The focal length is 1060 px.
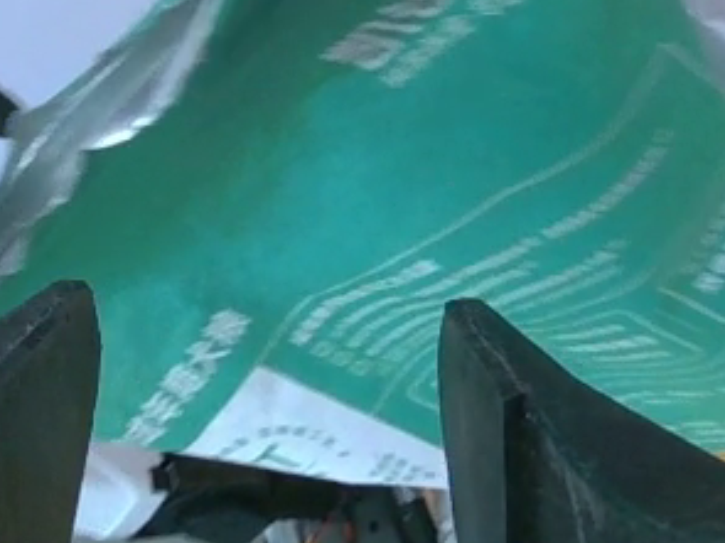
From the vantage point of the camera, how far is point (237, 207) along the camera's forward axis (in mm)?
205

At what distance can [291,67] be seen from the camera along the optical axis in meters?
0.171

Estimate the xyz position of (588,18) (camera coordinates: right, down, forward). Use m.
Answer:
(0.036, -0.040, 0.167)

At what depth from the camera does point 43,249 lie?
0.619ft

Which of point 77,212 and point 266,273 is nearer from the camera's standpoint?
point 77,212

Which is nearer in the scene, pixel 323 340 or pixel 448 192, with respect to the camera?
pixel 448 192

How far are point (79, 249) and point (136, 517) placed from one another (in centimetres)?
35.0

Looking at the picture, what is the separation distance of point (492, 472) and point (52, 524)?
0.176 feet

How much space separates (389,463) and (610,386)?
0.194 feet

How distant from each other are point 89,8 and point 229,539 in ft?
1.164

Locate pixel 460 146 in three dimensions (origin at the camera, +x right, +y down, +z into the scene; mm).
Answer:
(17, -23, 188)

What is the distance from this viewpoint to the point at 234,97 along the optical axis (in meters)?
0.173

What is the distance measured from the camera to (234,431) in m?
0.256

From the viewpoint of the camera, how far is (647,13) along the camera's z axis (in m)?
0.172

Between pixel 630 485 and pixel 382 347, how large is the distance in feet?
0.537

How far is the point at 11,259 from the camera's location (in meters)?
0.176

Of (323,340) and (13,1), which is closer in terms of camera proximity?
(323,340)

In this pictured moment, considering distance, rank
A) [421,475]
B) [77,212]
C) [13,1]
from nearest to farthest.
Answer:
[77,212] → [421,475] → [13,1]

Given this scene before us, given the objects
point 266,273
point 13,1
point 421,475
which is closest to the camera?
point 266,273

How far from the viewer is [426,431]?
27.0 cm

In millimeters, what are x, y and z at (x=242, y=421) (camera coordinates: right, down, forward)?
(-29, 35, 254)

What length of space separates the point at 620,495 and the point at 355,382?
178 mm

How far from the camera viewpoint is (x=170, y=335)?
0.234 m
